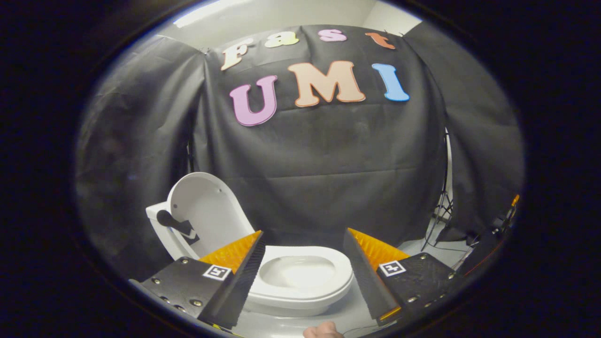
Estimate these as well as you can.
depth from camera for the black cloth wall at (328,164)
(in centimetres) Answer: I'd say 73.8cm.
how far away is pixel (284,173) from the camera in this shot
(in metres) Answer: Close to 0.786m.
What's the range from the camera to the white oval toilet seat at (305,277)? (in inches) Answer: I'd estimate 17.6in.
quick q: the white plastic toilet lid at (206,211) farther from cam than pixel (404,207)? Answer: no
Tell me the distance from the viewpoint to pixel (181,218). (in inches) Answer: Its depth is about 12.7in.
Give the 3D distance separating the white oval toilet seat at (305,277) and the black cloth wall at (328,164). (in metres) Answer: About 0.580m.
